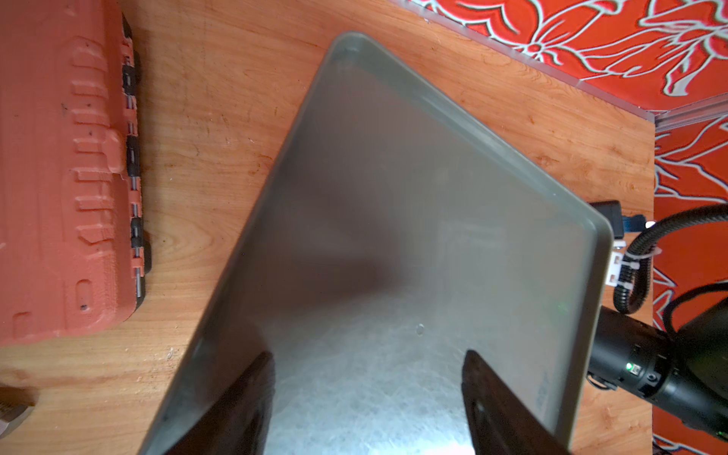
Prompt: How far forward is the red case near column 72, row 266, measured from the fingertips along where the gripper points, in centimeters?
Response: about 9.2 cm

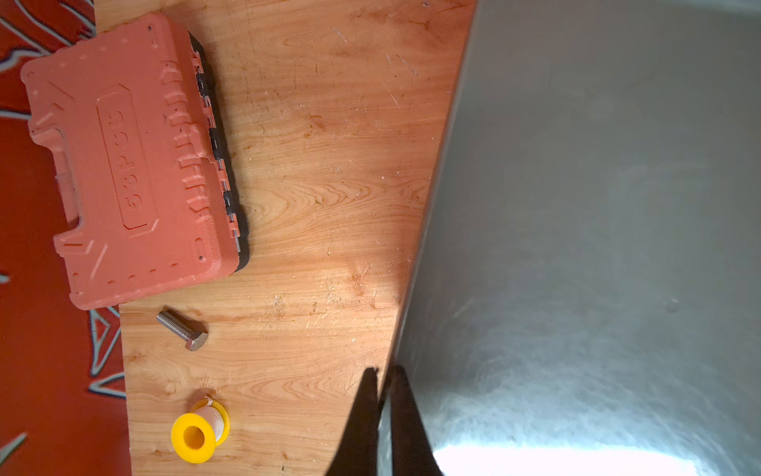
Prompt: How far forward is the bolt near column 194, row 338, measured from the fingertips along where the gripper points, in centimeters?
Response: about 16.8 cm

